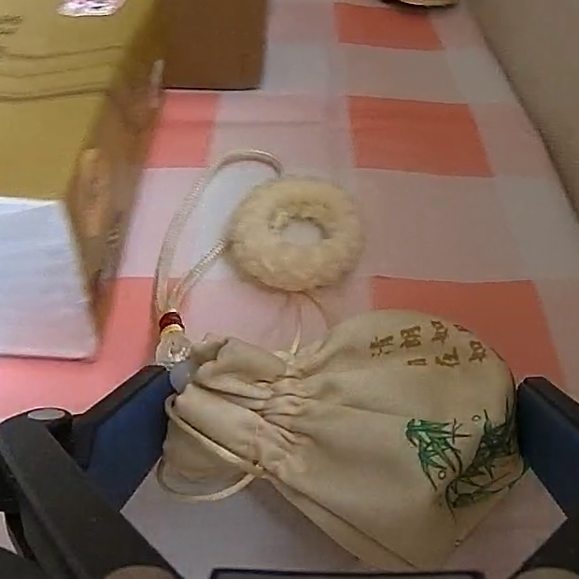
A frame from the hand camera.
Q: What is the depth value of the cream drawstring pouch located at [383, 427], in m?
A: 0.119 metres
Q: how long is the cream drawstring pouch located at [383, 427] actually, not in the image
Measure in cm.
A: 6.5 centimetres
